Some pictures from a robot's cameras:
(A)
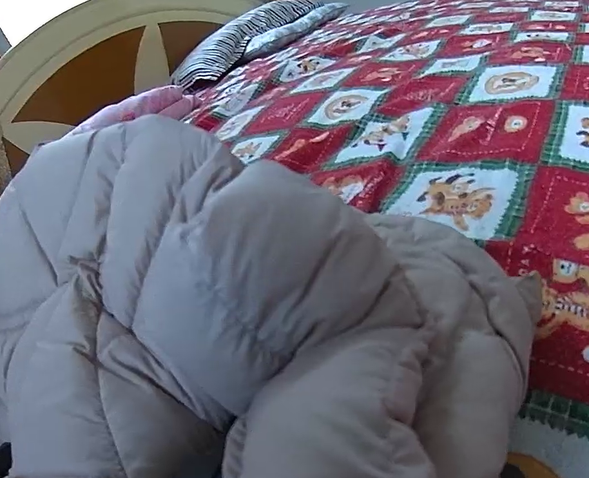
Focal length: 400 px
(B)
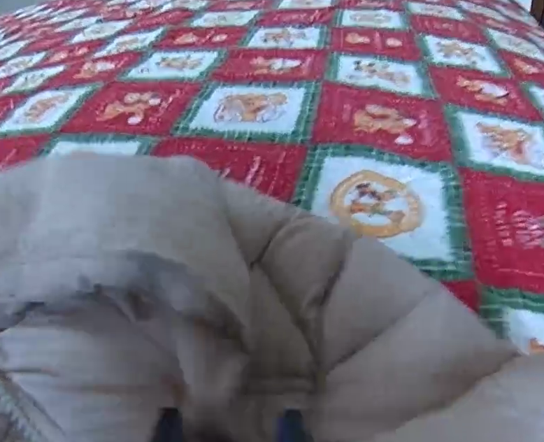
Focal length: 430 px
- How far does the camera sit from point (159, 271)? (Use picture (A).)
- 3.8 in
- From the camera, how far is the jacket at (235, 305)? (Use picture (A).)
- 3.3 in
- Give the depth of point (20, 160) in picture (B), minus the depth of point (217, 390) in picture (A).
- 7.6 in
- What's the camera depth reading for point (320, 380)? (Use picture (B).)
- 5.3 in
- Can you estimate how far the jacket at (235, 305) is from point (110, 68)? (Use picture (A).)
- 55.3 in
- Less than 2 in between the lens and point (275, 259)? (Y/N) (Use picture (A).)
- N
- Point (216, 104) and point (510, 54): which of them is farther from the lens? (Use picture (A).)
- Point (216, 104)
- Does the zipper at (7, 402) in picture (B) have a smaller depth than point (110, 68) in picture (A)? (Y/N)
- Y
